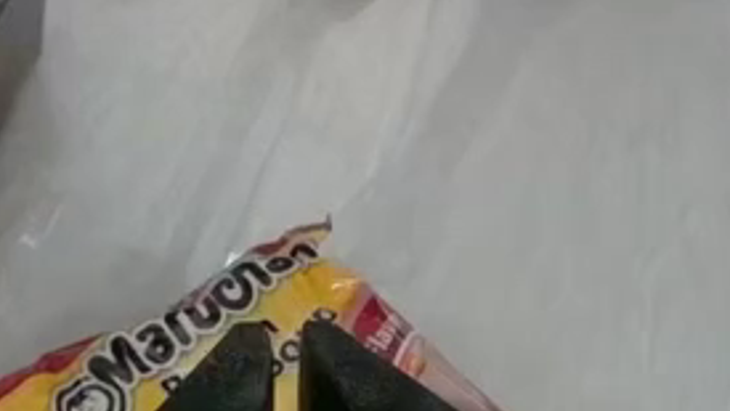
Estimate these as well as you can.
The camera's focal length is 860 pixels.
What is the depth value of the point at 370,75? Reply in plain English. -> 0.368m.
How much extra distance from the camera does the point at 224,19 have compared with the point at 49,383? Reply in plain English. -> 0.147m, approximately.
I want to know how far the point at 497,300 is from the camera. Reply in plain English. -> Its depth is about 0.313m.
